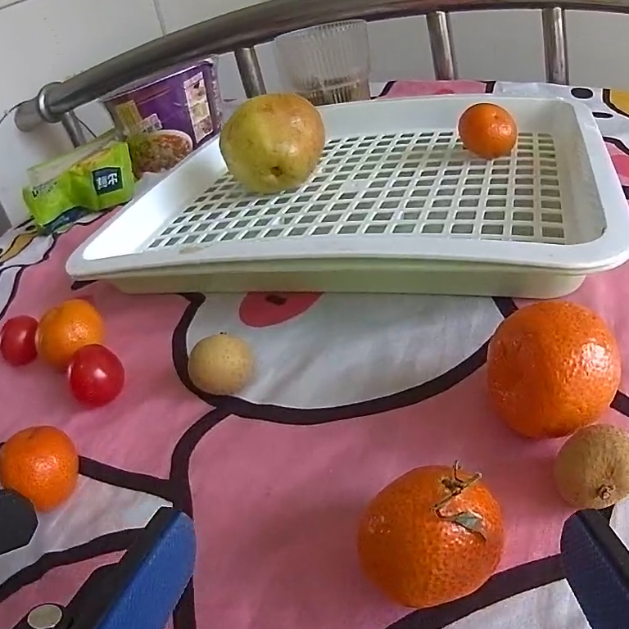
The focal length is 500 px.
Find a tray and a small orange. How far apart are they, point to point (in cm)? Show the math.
Tray: pixel (398, 210), depth ≈ 27.5 cm
Small orange: pixel (552, 358), depth ≈ 14.0 cm
Gap in the image plane ≈ 9.6 cm
Depth gap = 27.5 − 14.0 = 13.5 cm
Distance = √(gap in the image plane² + depth gap²) = √(9.6² + 13.5²) = 16.6 cm
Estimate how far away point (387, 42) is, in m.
1.369
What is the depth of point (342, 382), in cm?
20.0
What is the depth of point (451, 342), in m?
0.207
